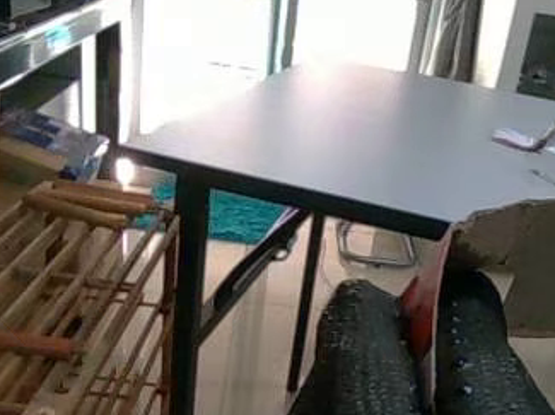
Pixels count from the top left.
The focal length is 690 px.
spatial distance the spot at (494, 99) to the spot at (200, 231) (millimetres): 578
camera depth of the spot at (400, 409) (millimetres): 64
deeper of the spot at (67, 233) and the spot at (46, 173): spot at (46, 173)
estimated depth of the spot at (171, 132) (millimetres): 745
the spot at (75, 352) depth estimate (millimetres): 761
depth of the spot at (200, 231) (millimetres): 741
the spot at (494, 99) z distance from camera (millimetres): 1078
